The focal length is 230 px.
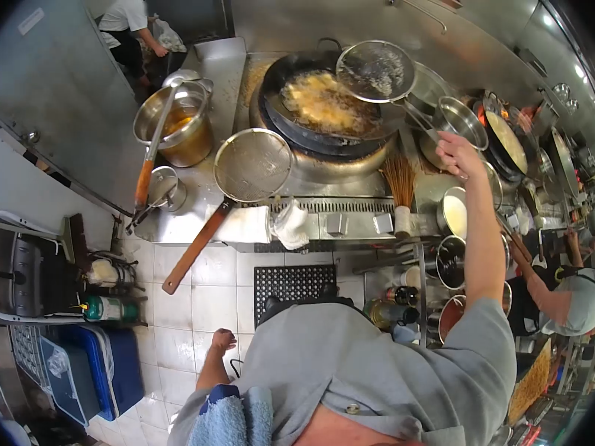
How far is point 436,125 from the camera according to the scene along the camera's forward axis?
24.25 inches

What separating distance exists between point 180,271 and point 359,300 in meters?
1.015

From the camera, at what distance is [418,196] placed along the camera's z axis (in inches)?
28.85

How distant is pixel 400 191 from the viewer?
0.647 meters

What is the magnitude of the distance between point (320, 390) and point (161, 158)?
75.2 cm

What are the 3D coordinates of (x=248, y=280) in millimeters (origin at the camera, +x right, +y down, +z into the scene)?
(-287, 338, 1281)

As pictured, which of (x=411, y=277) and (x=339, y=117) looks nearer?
(x=339, y=117)

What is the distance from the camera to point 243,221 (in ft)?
1.988

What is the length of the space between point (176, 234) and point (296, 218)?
1.169 ft

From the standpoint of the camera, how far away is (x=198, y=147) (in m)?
0.594

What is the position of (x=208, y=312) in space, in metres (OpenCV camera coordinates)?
(-0.531, 0.536, 1.221)

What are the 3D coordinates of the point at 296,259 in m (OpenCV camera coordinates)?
(-0.006, 0.213, 1.337)

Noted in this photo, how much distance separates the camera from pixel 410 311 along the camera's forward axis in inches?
35.31

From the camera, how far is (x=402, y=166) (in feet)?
2.239

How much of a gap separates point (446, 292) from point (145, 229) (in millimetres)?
988

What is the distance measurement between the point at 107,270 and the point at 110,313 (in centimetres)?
23.8

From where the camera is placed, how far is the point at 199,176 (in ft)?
2.160

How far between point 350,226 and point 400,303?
603 millimetres

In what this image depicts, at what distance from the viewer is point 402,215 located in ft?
1.962

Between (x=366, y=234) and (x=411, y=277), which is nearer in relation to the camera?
(x=366, y=234)
